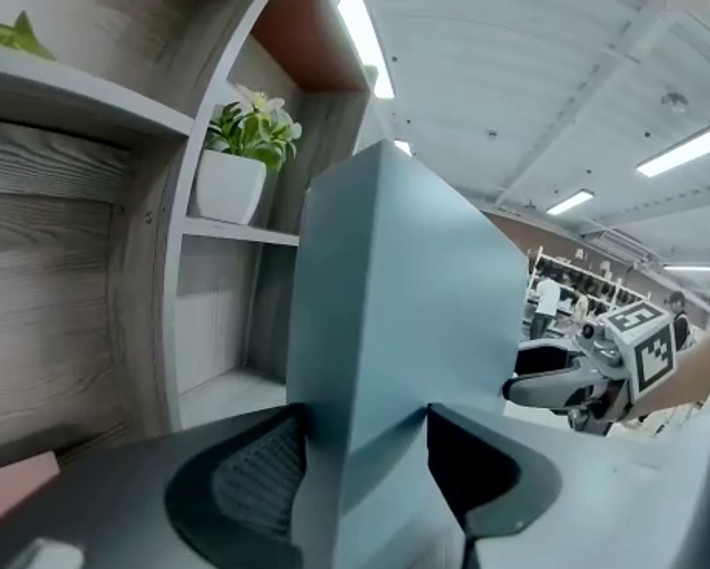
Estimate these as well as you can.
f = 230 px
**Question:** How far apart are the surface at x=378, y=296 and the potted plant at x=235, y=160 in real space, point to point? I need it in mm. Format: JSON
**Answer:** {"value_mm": 222}

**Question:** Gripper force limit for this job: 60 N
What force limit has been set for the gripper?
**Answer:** The gripper force limit is set to 60 N.

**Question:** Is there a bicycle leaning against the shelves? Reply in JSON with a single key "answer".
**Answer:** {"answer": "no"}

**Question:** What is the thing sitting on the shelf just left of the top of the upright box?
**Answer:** a plant in a white pot

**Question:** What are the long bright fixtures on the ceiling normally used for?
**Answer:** They are used to light up the room.

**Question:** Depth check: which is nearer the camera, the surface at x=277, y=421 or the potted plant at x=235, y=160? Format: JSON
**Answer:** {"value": "surface at x=277, y=421"}

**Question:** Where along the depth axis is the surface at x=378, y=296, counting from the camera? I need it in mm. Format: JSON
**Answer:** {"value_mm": 71}

